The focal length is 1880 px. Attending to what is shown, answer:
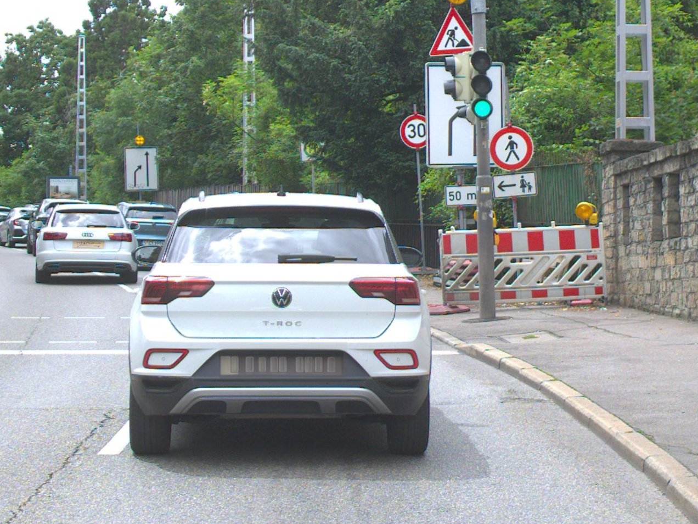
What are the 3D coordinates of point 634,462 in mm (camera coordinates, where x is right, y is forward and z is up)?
(1713, 11275, -1193)

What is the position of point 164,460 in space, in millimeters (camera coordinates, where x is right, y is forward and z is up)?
(-1025, 10511, -1094)

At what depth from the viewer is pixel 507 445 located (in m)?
12.2

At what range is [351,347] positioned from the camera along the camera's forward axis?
33.3 ft

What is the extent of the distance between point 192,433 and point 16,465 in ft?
5.74

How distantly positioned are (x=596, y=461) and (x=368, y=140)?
27931mm

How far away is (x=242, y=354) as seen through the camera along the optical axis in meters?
10.1

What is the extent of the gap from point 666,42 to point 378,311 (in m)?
20.8

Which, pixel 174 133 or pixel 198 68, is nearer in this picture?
pixel 174 133

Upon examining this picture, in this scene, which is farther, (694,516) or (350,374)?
(350,374)

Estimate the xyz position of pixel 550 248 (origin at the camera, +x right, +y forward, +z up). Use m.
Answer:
(2.56, 23.84, 0.17)

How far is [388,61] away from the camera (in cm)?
3384

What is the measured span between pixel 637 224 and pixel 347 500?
13.9 metres

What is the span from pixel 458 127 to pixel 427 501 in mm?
19509

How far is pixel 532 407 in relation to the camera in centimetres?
1429

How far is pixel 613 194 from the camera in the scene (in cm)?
2470

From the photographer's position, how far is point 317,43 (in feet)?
113

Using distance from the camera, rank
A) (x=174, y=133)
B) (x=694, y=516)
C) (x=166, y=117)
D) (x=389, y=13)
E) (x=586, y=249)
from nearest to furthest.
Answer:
(x=694, y=516) < (x=586, y=249) < (x=389, y=13) < (x=174, y=133) < (x=166, y=117)

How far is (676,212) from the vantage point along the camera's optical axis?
71.5 feet

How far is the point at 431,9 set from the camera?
111 ft

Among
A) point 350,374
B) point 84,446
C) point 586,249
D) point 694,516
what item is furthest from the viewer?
point 586,249

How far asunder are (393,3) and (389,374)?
83.7 feet

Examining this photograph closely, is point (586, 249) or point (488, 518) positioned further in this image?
point (586, 249)
